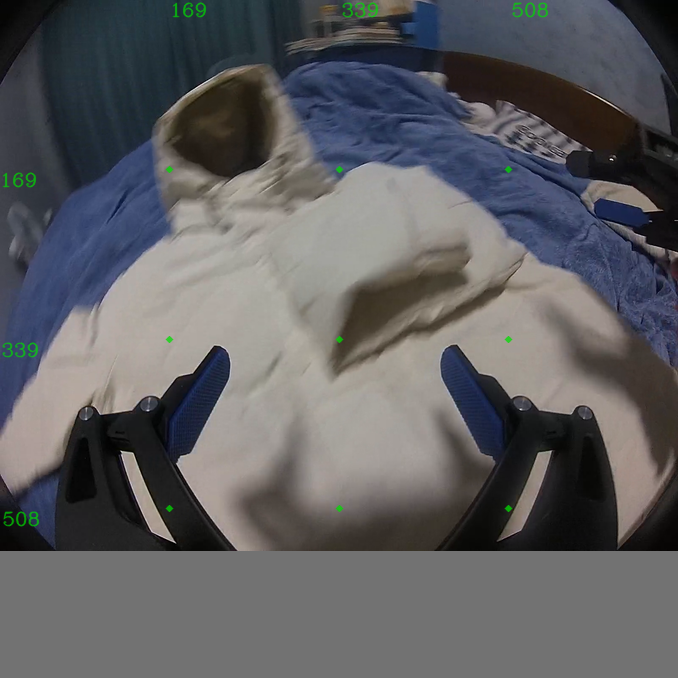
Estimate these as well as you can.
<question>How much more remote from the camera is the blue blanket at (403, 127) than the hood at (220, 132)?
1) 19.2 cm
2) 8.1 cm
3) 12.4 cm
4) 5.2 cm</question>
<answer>1</answer>
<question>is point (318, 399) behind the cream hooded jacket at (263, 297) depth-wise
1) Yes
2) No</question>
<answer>2</answer>
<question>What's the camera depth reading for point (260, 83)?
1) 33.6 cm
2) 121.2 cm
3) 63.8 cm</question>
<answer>1</answer>
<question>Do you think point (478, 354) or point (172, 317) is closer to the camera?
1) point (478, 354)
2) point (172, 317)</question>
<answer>1</answer>
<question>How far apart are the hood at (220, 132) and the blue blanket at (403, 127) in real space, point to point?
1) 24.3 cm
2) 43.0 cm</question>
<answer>2</answer>
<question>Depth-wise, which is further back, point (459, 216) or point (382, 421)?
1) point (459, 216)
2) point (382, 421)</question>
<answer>1</answer>
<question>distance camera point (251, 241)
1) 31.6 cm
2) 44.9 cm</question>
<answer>1</answer>
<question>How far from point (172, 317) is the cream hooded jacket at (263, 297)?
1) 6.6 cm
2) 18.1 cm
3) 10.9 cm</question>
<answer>3</answer>
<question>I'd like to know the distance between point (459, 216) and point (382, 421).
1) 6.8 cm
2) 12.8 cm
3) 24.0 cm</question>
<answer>3</answer>
